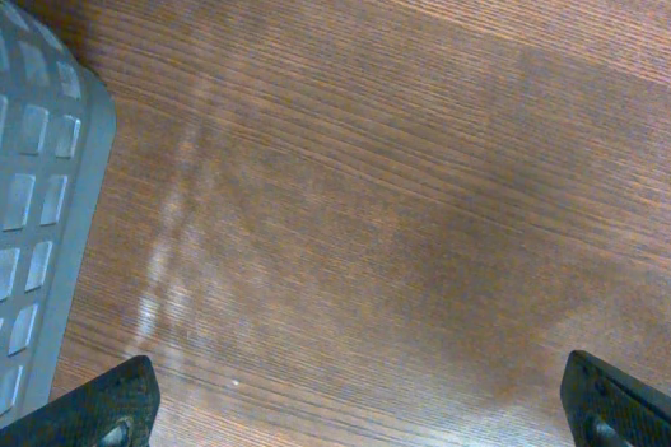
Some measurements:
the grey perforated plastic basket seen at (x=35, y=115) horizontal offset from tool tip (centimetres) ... left by 14.7
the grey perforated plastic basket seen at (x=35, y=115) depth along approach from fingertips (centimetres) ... 11.8
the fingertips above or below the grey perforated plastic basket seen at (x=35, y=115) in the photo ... below
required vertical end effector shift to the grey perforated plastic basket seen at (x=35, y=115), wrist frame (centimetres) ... up by 3.7
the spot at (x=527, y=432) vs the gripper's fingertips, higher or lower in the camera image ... lower
